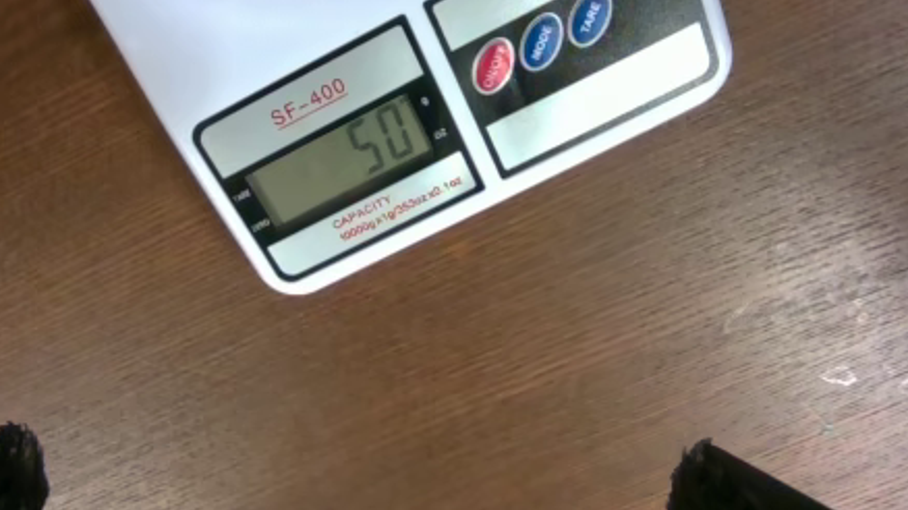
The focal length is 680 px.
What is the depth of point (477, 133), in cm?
19.5
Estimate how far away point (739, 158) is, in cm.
21.3
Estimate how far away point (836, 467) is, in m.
0.243
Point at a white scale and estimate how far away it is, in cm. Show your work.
Position in the image: (399, 46)
Endpoints: (137, 78), (724, 78)
Span in pixels = 724 - 137 = 587 px
Actual span ~ 16.5 cm
Depth = focal length * actual span / span in pixels = 680 * 16.5 / 587 = 19.1 cm
